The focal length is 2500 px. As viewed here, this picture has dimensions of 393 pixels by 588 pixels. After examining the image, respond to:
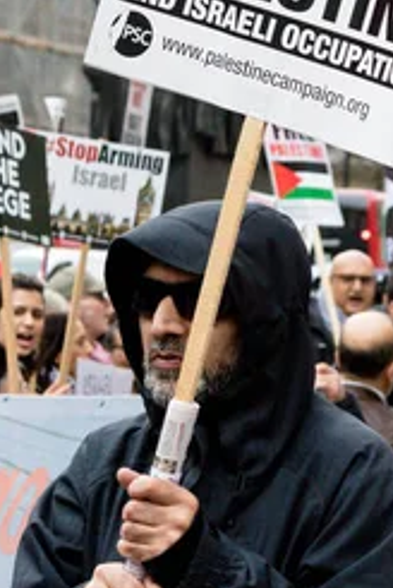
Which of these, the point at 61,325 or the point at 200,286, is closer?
the point at 200,286

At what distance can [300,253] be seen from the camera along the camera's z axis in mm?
3582

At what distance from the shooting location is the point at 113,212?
12.9 meters

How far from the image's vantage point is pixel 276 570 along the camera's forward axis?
11.2 feet

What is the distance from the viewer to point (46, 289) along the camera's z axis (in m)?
12.8

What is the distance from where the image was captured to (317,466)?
3.49m

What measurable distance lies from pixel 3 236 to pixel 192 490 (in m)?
6.89

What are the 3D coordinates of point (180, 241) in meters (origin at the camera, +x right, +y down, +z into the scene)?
(-0.02, -0.07, 3.53)

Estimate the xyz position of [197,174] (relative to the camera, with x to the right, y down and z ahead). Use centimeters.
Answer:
(2, -236, 4925)

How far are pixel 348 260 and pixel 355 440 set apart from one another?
8.60m

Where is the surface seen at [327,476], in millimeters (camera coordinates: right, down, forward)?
(182, 253, 3482)

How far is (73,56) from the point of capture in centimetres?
5102

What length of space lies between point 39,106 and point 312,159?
35.2 metres

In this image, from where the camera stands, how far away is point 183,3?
3.68 metres

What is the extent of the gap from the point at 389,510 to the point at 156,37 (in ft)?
2.57

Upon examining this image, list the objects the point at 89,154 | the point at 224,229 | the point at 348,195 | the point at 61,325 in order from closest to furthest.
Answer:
the point at 224,229 → the point at 61,325 → the point at 89,154 → the point at 348,195

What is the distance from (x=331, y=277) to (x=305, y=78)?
28.7 feet

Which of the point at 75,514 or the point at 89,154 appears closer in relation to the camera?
the point at 75,514

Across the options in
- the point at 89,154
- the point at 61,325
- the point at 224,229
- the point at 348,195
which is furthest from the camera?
the point at 348,195

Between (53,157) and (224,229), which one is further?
(53,157)

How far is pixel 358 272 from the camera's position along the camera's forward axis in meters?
12.0

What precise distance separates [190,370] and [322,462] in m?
0.30

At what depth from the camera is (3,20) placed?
49.0 m
